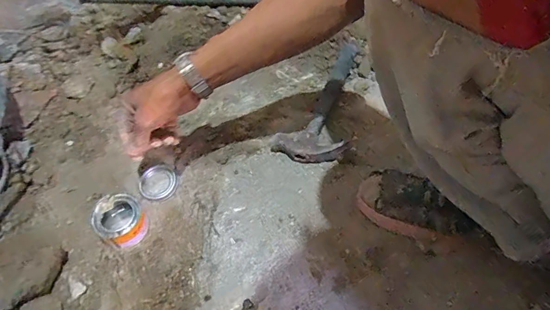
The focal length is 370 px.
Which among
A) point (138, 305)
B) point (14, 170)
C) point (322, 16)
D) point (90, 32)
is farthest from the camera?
point (90, 32)

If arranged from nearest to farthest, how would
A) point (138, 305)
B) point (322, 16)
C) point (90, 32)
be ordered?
point (322, 16) → point (138, 305) → point (90, 32)

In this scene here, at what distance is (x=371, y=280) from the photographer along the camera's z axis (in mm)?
487

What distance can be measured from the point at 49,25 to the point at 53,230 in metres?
0.521

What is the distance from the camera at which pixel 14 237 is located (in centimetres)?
54.0

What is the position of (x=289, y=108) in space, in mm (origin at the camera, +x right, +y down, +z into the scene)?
(26, -86, 688)

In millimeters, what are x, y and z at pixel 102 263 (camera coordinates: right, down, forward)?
(-250, 156, 535)

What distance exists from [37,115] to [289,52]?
500 millimetres

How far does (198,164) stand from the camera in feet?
2.028

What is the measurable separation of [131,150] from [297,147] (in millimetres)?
251

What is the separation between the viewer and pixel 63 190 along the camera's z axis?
607 mm

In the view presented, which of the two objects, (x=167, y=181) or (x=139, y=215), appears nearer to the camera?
(x=139, y=215)

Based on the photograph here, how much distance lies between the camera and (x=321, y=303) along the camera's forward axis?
472 millimetres

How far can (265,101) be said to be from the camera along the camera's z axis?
70.3cm

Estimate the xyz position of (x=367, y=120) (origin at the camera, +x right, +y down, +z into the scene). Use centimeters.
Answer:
(16.8, -6.2, 67.1)

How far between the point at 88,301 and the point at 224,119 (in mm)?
355

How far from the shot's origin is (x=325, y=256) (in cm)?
51.2

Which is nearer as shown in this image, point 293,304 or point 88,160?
point 293,304

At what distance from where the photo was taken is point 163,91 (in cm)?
47.2

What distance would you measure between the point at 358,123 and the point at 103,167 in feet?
1.485

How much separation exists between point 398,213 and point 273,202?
18.3 cm

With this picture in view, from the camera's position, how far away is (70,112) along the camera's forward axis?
0.709 m

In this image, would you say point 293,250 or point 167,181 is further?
point 167,181
